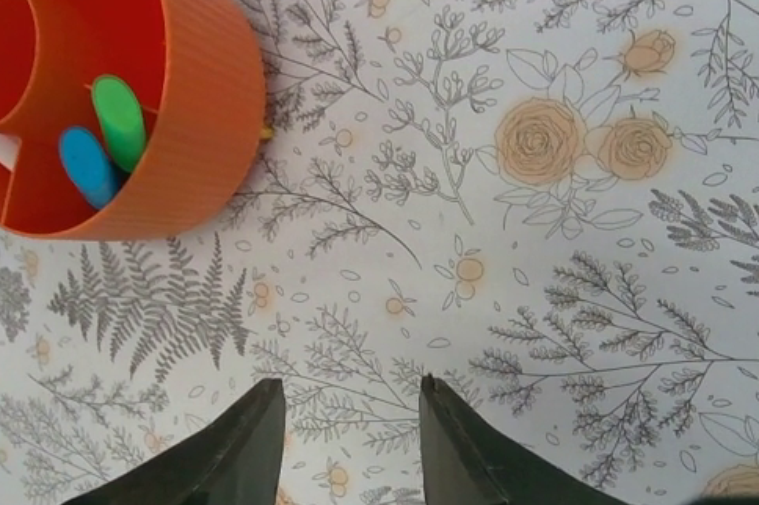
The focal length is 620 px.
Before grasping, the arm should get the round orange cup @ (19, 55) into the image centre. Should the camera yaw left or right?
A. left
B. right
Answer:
A
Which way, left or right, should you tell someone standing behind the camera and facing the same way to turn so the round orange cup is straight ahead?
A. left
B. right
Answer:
A
